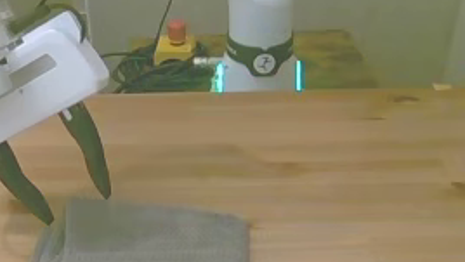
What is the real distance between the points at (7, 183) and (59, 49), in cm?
16.3
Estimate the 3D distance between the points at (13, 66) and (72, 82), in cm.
6.1
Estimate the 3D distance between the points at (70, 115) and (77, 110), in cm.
0.9
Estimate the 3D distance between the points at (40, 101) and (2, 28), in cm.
7.7
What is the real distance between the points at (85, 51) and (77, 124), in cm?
7.2
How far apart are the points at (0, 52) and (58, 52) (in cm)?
6.0
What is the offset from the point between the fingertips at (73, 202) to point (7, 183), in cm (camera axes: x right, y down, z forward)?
-6.8, -2.0, 0.1
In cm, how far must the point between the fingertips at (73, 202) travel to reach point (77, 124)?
9.2
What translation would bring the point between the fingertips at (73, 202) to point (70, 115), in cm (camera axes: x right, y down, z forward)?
0.3, -8.8, -4.7
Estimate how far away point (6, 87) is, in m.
0.666
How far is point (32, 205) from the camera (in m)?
0.714
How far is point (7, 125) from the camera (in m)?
0.677
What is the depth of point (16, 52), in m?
0.646
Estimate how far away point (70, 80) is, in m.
0.641
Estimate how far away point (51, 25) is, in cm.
63.4
